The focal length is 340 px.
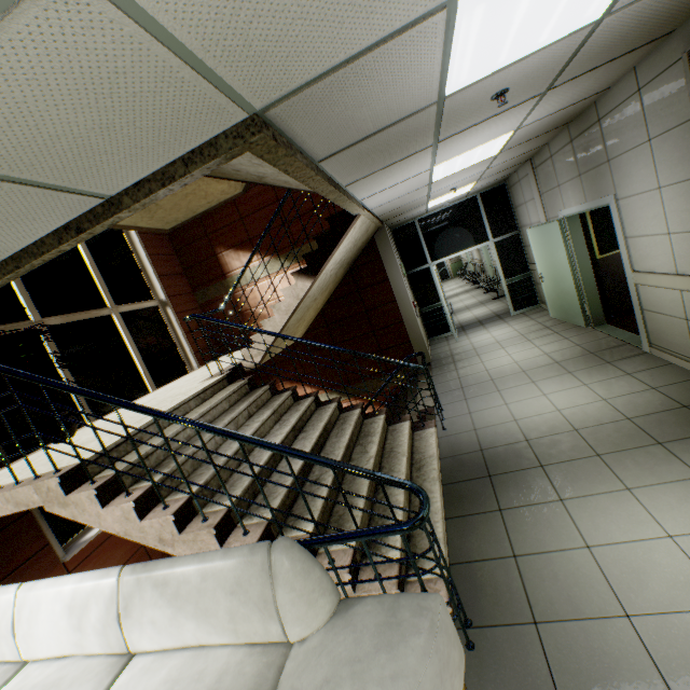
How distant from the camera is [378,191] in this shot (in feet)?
14.6

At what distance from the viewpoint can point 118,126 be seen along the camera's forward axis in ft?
4.74

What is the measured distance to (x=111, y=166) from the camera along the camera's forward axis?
1.71 meters

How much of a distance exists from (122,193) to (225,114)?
2.75 feet

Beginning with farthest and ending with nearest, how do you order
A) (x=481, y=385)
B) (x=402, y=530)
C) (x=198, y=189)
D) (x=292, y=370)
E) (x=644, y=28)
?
1. (x=292, y=370)
2. (x=198, y=189)
3. (x=481, y=385)
4. (x=644, y=28)
5. (x=402, y=530)

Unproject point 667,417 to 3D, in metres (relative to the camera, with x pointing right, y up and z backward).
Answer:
(3.19, -0.72, -3.41)

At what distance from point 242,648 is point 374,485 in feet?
5.77

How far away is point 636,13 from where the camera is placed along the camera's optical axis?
7.34 ft

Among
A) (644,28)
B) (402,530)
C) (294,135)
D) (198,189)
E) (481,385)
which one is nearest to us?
(402,530)

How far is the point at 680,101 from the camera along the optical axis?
3000 mm

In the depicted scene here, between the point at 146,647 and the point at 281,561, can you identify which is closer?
the point at 281,561

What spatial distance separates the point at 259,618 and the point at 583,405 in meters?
4.06

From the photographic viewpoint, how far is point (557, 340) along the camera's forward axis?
637 cm

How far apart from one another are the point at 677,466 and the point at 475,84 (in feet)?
11.0

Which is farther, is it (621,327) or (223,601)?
(621,327)

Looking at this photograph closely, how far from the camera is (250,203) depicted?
791 cm

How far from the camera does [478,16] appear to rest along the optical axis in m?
1.64

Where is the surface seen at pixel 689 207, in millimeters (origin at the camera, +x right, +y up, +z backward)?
(3274, 1307, -3279)

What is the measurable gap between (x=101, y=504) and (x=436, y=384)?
208 inches

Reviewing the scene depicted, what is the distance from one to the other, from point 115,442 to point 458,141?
451cm

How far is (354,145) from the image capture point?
2625 mm

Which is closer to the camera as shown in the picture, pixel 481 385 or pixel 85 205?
pixel 85 205

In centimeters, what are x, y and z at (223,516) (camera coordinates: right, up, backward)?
(-92, -131, -262)
